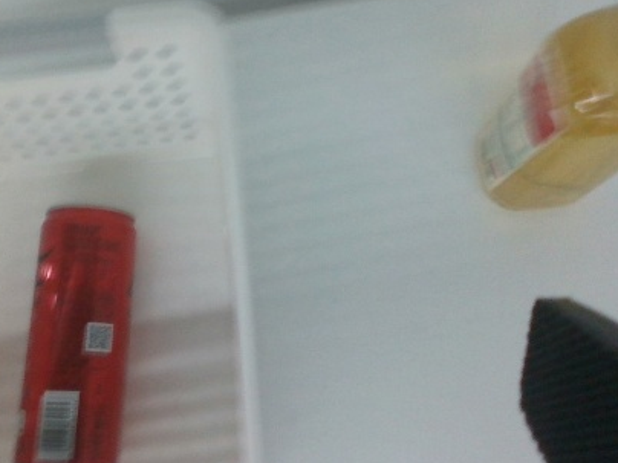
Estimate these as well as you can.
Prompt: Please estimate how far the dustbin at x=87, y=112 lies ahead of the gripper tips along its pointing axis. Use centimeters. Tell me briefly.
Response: About 28.6 cm.

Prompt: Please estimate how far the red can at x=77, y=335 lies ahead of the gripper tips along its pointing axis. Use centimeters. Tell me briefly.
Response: About 21.0 cm.

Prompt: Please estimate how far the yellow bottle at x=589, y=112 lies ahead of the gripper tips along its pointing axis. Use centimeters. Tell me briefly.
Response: About 19.8 cm.

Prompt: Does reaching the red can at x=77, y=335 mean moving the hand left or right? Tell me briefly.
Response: Left, judging by the image.

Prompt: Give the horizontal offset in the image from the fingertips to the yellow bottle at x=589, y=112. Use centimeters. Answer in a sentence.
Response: My estimate is 15.9 cm to the right.

